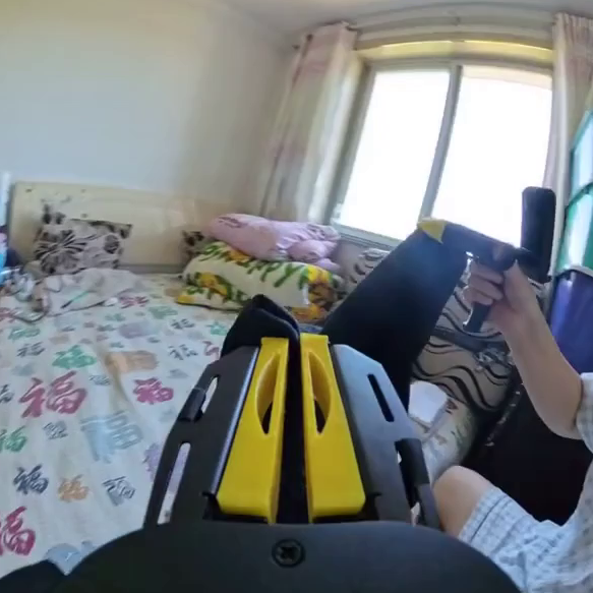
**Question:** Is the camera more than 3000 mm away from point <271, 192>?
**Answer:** no

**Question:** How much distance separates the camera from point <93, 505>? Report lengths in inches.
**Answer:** roughly 15.3 in

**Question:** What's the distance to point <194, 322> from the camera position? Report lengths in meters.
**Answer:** roughly 1.425 m

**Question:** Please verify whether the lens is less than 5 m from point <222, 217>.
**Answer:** yes

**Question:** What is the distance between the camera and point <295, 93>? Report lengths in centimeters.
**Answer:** roughly 232.4 cm

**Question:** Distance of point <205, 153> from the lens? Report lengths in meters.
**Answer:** roughly 2.336 m

